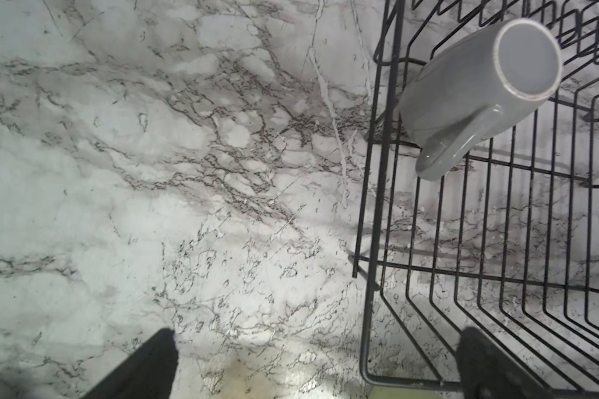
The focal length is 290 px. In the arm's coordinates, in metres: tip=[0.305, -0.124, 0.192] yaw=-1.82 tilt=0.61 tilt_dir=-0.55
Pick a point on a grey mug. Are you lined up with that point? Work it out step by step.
Grey mug: at (477, 92)
Spot straight below the gripper: (271, 258)
Gap right in the image ~ 0.125 m
Gap up in the image ~ 0.114 m
Image right, in the arm's axes = (cos(yaw), sin(yaw)) = (cos(-1.82), sin(-1.82)) = (-0.247, -0.969)
Image up, in the arm's axes = (-sin(yaw), cos(yaw)) = (0.969, -0.247)
Move = gap right * image right + gap up * image up = 0.125 * (-0.247, -0.969) + 0.114 * (0.969, -0.247) = (0.080, -0.149) m
New position = tip + move = (0.305, -0.124) + (0.080, -0.149) = (0.385, -0.273) m
Length of the move = sqrt(0.080**2 + (-0.149)**2) = 0.169 m
Lined up (within 0.02 m)? 0.169 >= 0.02, so no
